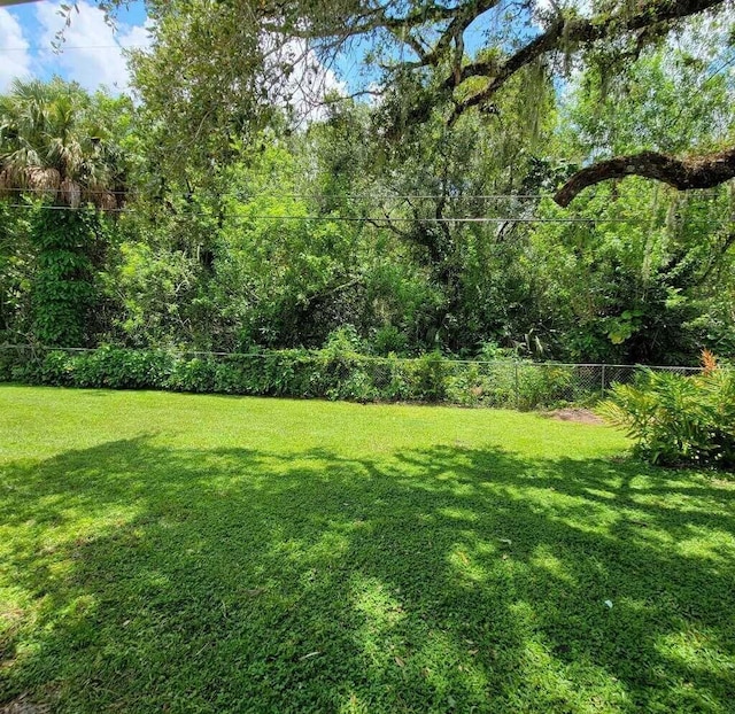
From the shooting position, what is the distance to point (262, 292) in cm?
1112

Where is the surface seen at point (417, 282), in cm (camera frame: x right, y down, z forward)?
(136, -202, 1197)

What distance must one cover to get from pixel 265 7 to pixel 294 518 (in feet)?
11.9

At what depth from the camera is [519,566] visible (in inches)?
104

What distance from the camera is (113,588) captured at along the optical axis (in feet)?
7.80

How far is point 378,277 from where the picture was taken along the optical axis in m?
11.8

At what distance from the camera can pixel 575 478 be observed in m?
4.52

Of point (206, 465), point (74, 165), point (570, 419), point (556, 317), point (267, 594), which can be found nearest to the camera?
point (267, 594)

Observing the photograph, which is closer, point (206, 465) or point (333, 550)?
point (333, 550)

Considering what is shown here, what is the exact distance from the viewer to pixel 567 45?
397 cm

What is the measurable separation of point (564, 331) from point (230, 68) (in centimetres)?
1056

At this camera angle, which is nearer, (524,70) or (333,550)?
(333,550)

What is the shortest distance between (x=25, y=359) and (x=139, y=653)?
11294 millimetres

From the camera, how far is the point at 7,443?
5270 mm

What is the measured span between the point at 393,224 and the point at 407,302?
252 cm

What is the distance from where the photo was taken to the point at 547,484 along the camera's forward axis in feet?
14.0

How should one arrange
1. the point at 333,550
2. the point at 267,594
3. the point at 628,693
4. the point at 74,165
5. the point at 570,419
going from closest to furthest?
the point at 628,693
the point at 267,594
the point at 333,550
the point at 570,419
the point at 74,165

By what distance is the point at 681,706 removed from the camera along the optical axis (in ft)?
5.49

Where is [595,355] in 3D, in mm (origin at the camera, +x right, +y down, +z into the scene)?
(5340, -40, 10297)

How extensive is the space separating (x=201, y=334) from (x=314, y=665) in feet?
34.8

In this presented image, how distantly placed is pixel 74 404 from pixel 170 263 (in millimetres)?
4598

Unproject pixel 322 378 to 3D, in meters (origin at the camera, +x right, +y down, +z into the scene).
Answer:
(-1.02, 0.48, 9.88)

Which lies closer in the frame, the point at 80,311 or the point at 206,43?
the point at 206,43
